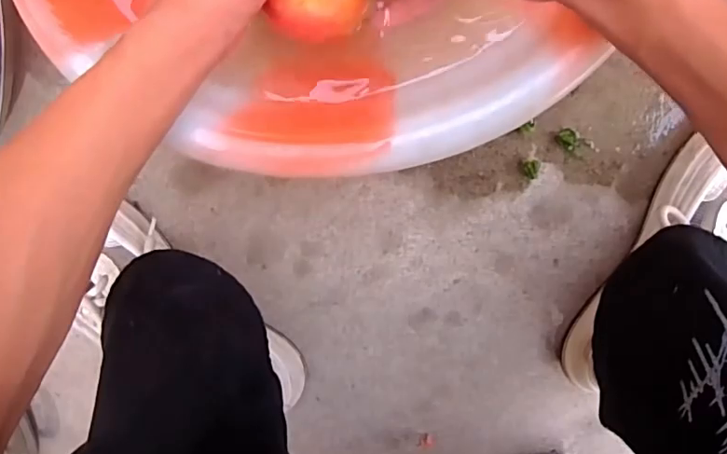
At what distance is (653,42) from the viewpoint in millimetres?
209

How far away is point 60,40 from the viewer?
265mm

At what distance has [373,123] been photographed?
299 millimetres

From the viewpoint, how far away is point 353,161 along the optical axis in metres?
0.29

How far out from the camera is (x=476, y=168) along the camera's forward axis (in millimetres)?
417

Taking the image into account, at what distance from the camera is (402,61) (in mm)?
326

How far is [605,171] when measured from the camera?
1.369 ft

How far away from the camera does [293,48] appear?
0.32 m

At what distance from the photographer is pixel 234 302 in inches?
13.24
